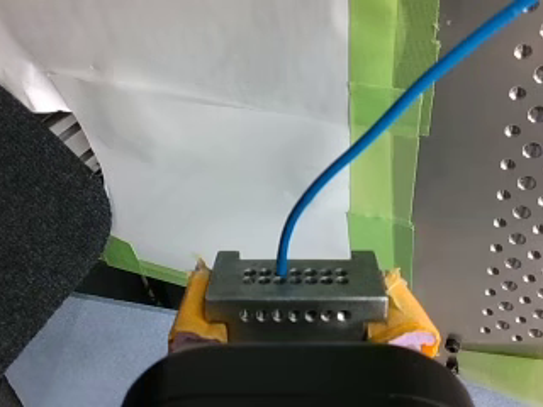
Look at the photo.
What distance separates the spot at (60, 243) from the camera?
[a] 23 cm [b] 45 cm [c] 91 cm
b
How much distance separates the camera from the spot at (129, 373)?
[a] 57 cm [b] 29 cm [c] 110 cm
a
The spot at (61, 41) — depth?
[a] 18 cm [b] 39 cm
b
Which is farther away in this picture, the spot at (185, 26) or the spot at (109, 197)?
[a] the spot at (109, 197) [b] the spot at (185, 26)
a
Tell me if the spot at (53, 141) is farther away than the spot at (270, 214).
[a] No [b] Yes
b
